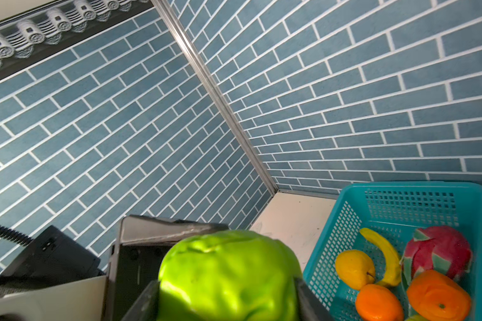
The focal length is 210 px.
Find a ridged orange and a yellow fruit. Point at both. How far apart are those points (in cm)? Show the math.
Ridged orange: pixel (439, 298), depth ≈ 34.1 cm
Yellow fruit: pixel (353, 269), depth ≈ 46.2 cm
Difference across the image ≈ 6.5 cm
Depth difference = 46.2 - 34.1 = 12.1 cm
Total distance = √(difference across the image² + depth difference²) = √(6.5² + 12.1²) = 13.7 cm
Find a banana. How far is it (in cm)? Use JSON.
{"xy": [387, 258], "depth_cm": 47.2}
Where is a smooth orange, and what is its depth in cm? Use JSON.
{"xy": [378, 309], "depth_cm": 40.1}
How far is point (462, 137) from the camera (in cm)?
42.7
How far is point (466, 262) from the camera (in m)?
0.376
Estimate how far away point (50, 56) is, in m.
0.592
